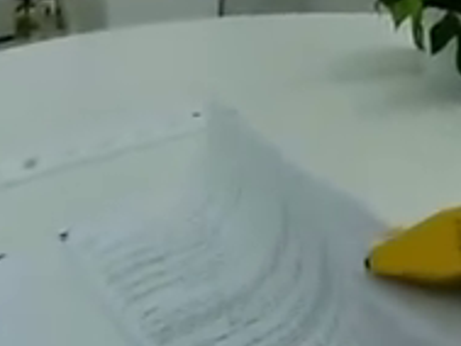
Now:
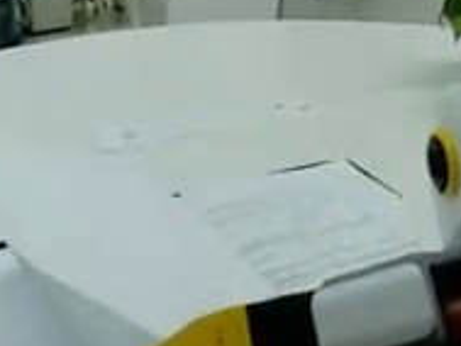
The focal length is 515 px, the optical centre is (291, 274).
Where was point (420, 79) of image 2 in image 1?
[362, 71]
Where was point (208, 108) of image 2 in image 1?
[119, 123]
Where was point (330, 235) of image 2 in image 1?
[238, 271]
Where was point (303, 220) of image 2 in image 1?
[208, 254]
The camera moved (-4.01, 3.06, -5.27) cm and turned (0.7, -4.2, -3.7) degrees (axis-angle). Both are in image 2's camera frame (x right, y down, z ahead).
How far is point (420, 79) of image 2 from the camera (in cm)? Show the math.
In image 1: (362, 71)
Lens distortion: too large to triangulate
Depth ≈ 84.4 cm
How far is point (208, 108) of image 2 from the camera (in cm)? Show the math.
In image 1: (119, 123)
Lens distortion: too large to triangulate
Depth ≈ 61.0 cm
